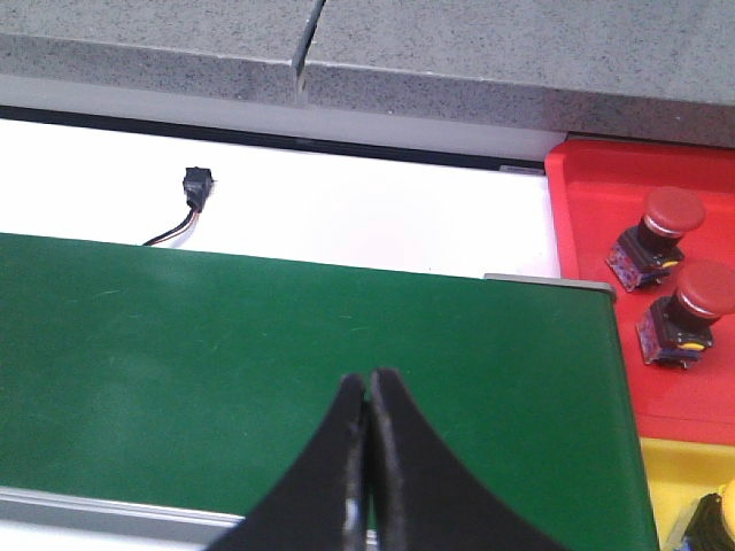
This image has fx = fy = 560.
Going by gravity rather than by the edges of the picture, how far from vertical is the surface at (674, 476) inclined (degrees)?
24
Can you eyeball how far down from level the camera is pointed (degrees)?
54
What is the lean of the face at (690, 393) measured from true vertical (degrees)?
90
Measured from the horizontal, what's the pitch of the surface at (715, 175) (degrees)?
83
